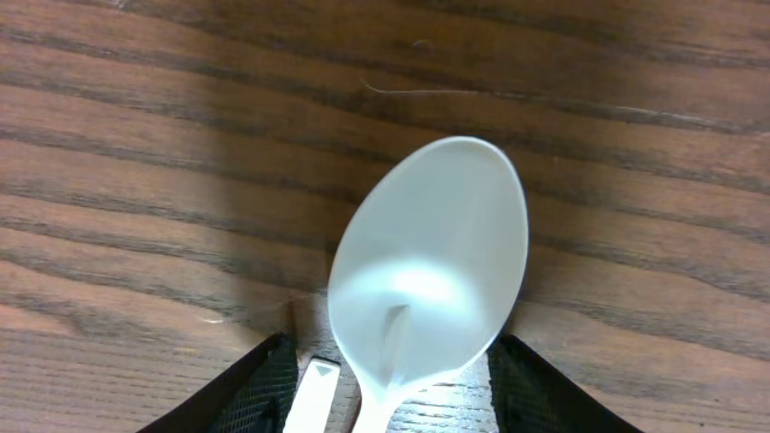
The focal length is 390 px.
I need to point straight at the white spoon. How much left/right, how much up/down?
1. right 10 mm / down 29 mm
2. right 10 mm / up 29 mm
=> 2
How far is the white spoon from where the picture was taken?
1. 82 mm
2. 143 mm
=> 1
